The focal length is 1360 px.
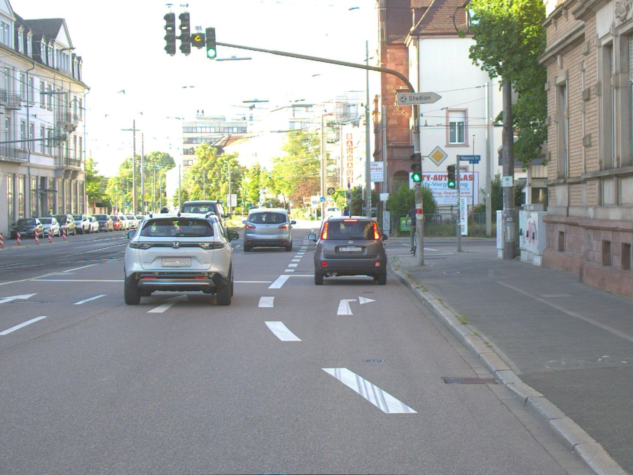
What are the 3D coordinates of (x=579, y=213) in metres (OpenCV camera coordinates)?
(5.90, -0.52, 30.47)

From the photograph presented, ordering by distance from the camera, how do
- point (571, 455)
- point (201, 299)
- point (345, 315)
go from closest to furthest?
point (571, 455)
point (345, 315)
point (201, 299)

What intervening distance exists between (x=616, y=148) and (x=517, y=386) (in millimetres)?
12868

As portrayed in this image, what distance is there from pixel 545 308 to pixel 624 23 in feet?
18.9

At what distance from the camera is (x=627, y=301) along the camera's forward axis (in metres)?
20.7

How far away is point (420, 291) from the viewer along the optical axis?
2639cm

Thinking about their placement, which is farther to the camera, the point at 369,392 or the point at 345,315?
the point at 345,315

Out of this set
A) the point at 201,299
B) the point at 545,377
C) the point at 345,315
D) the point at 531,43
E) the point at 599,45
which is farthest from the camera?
the point at 531,43

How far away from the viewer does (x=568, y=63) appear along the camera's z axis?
32462 millimetres

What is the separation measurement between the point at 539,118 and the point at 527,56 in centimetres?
447

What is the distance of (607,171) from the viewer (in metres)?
24.1

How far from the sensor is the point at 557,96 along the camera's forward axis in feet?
123

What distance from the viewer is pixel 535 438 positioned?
912 cm

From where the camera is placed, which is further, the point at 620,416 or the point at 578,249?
the point at 578,249

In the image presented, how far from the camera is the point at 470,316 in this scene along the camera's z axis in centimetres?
1843

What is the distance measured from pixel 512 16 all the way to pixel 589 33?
758cm

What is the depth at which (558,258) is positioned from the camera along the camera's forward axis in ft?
109

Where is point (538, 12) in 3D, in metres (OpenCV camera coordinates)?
(6.16, -6.19, 37.67)

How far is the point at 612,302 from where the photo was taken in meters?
20.8

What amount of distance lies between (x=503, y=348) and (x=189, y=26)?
23.2m

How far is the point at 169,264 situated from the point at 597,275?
8.39 meters

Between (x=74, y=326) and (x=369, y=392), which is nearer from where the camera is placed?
(x=369, y=392)

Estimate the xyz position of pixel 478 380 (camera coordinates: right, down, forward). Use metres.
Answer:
(1.48, 1.30, 12.41)
